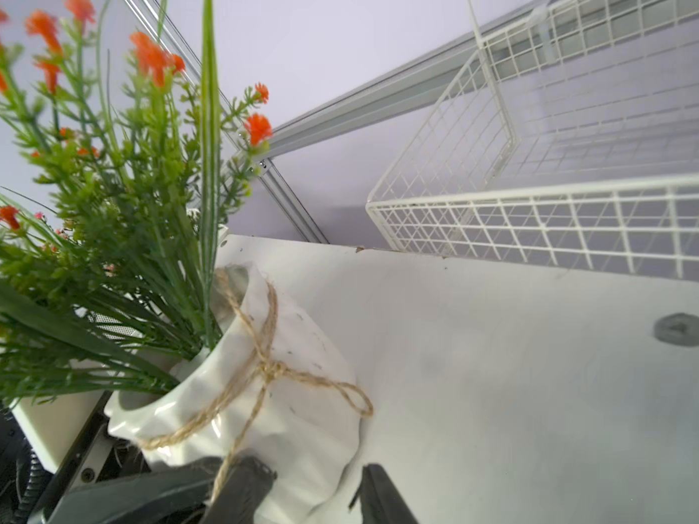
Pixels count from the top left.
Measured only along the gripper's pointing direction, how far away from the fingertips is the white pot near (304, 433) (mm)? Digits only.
30
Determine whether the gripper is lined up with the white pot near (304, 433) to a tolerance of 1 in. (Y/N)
Y.
